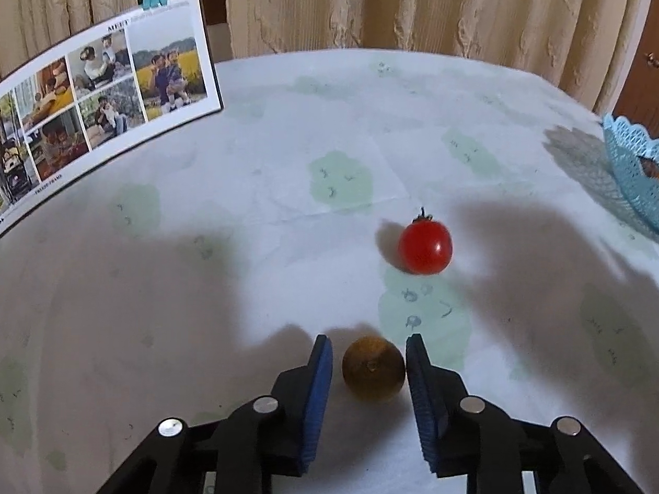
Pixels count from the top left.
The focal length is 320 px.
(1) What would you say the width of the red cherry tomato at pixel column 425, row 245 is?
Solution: Around 2.9 cm across.
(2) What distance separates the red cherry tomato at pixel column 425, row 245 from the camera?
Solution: Roughly 15.9 cm from the viewpoint.
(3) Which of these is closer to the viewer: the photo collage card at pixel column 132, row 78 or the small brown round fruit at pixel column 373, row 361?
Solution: Closer: the small brown round fruit
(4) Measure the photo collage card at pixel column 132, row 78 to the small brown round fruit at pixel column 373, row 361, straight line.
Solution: Close to 32.5 cm.
